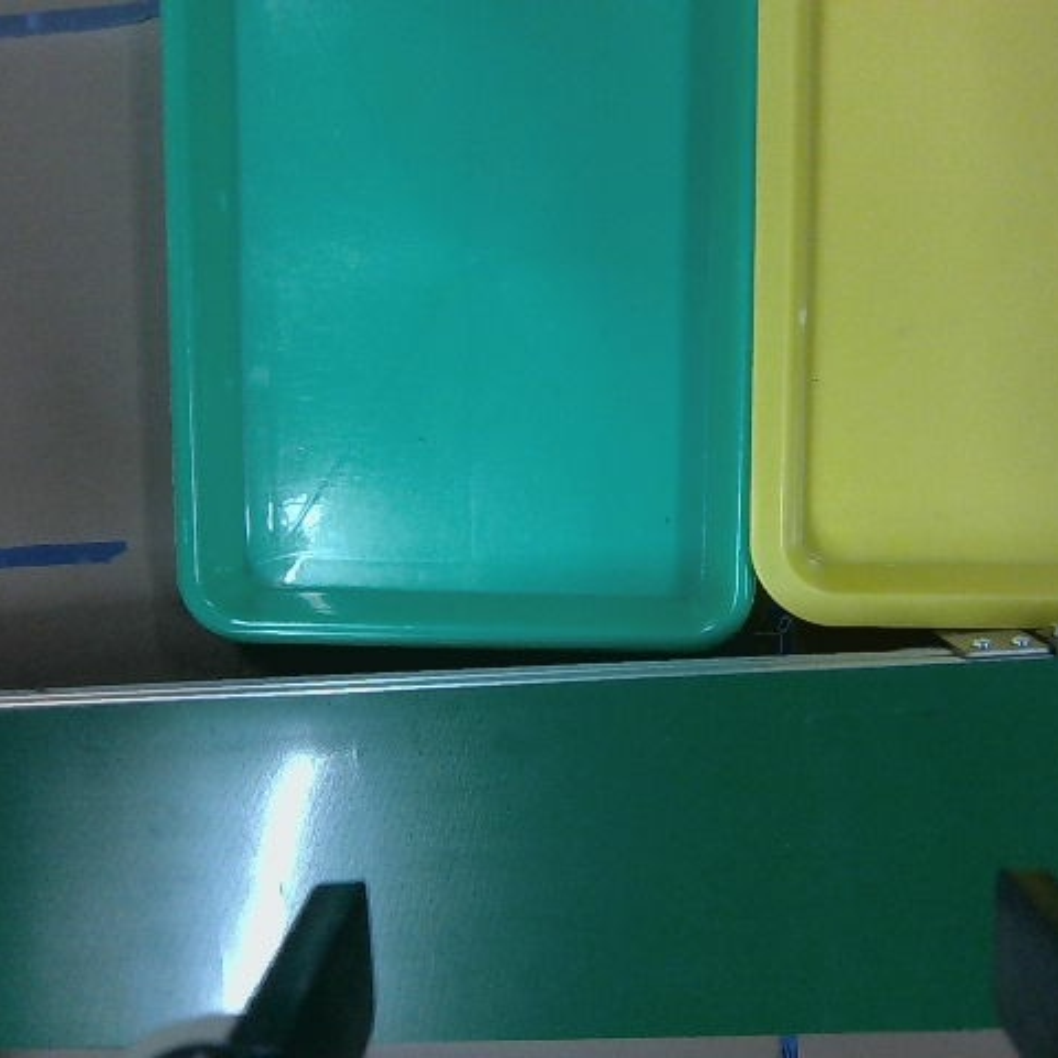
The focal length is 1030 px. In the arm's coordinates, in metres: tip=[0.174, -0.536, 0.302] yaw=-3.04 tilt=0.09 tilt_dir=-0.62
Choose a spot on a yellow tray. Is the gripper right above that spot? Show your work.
Yellow tray: at (1037, 289)
Going straight down, the gripper lands at: (674, 628)
Offset right in the picture ≈ 0.158 m
Offset up in the picture ≈ 0.142 m
Picture right, in the arm's axes = (cos(yaw), sin(yaw)) = (cos(-3.04), sin(-3.04)) = (-0.995, -0.101)
Picture up, in the arm's axes = (-sin(yaw), cos(yaw)) = (0.101, -0.995)
Move = offset right × picture right + offset up × picture up = 0.158 × (-0.995, -0.101) + 0.142 × (0.101, -0.995) = (-0.143, -0.157) m
Goal = tip + move = (0.174, -0.536) + (-0.143, -0.157) = (0.031, -0.693) m
Distance to move = √((-0.143)² + (-0.157)²) = 0.212 m
Lined up (within 0.02 m)? 0.212 ≥ 0.02, so no
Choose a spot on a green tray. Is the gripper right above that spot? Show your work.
Green tray: at (466, 331)
Going straight down, the gripper lands at: (674, 628)
Offset right in the picture ≈ -0.089 m
Offset up in the picture ≈ 0.132 m
Picture right, in the arm's axes = (cos(yaw), sin(yaw)) = (cos(-3.04), sin(-3.04)) = (-0.995, -0.101)
Picture up, in the arm's axes = (-sin(yaw), cos(yaw)) = (0.101, -0.995)
Move = offset right × picture right + offset up × picture up = -0.089 × (-0.995, -0.101) + 0.132 × (0.101, -0.995) = (0.102, -0.122) m
Goal = tip + move = (0.174, -0.536) + (0.102, -0.122) = (0.276, -0.658) m
Distance to move = √(0.102² + (-0.122)²) = 0.159 m
Lined up (within 0.02 m)? 0.159 ≥ 0.02, so no
